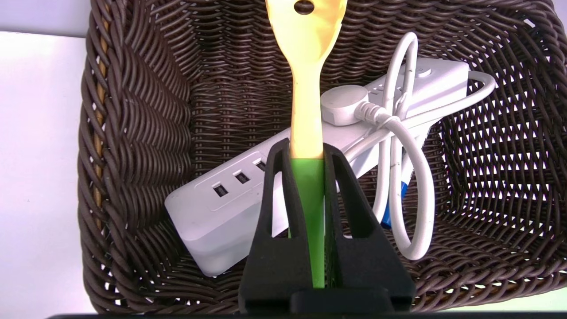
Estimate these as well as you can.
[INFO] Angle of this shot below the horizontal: 73 deg
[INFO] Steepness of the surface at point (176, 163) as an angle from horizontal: 71 deg
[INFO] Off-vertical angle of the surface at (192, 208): 47 deg
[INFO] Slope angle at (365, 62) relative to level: 73 deg
